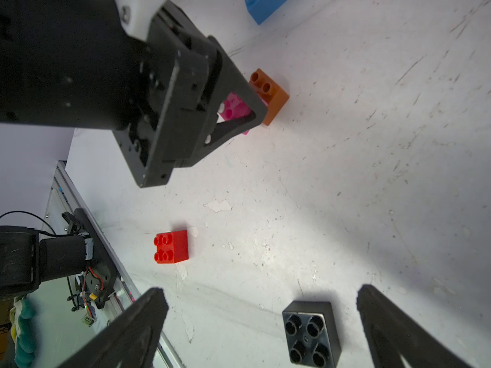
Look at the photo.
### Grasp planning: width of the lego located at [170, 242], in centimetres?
Approximately 3.5 centimetres

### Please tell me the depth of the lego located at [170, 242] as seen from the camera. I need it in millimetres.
Approximately 229 millimetres

